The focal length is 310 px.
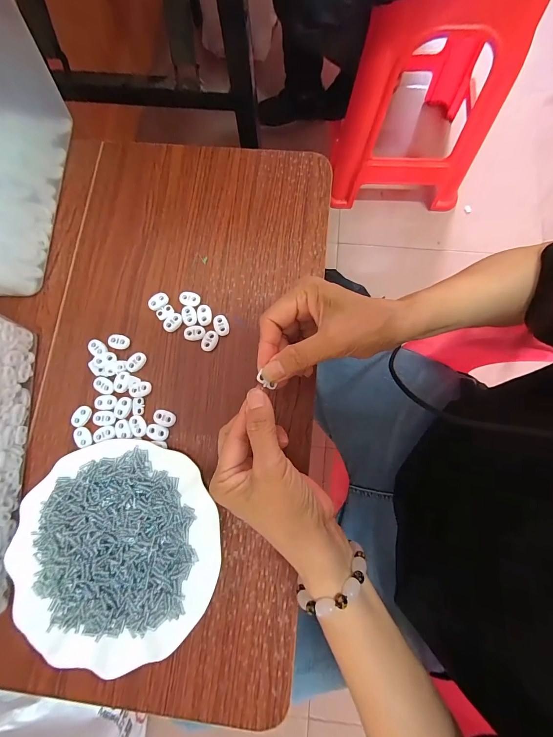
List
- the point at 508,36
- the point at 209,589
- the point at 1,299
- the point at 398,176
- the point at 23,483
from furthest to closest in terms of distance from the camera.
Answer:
the point at 398,176 → the point at 508,36 → the point at 1,299 → the point at 23,483 → the point at 209,589

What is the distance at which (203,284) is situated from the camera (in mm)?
348

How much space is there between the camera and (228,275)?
0.350m

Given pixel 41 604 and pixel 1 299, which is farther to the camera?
pixel 1 299

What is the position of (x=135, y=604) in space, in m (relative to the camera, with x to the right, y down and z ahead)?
(-0.123, 0.207, 0.271)

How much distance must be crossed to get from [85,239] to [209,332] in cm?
19.4

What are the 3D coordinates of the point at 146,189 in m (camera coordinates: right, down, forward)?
(-0.157, -0.216, 0.375)

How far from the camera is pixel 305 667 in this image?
1.161 ft

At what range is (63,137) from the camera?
384mm

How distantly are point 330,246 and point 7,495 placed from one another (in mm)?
888

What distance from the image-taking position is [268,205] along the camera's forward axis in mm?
367

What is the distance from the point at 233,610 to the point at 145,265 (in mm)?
367

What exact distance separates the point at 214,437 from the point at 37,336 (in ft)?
0.759

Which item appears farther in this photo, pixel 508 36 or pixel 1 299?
pixel 508 36

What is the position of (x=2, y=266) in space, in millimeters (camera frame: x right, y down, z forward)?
(-302, -112, 342)

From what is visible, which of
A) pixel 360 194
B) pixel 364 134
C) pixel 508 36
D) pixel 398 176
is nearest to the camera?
pixel 508 36

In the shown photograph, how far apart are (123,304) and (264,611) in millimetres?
342

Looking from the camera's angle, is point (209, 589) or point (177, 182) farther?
point (177, 182)

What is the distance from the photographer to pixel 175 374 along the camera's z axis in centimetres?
32.8

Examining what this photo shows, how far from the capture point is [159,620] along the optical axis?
0.879ft

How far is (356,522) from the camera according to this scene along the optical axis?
1.374 ft

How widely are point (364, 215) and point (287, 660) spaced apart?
1.032 metres

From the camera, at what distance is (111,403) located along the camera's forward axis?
321 mm
